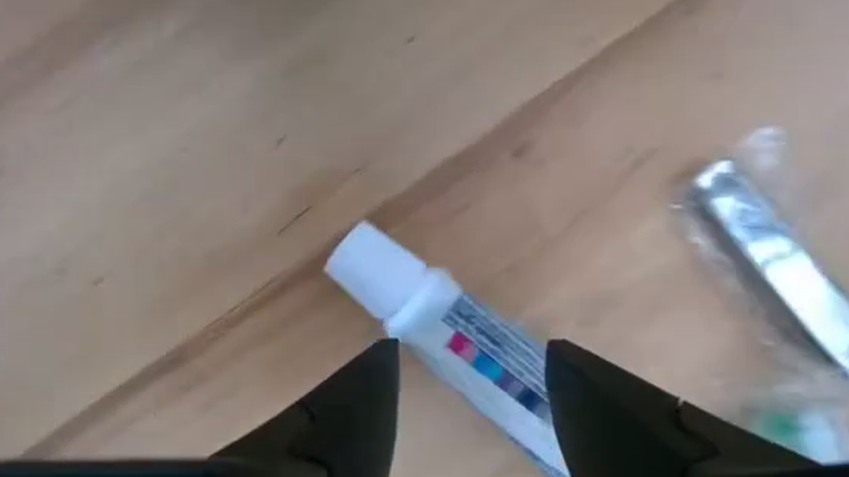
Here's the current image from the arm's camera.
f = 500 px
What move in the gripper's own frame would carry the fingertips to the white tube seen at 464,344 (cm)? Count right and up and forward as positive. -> [-0.2, 0.2, 0.7]
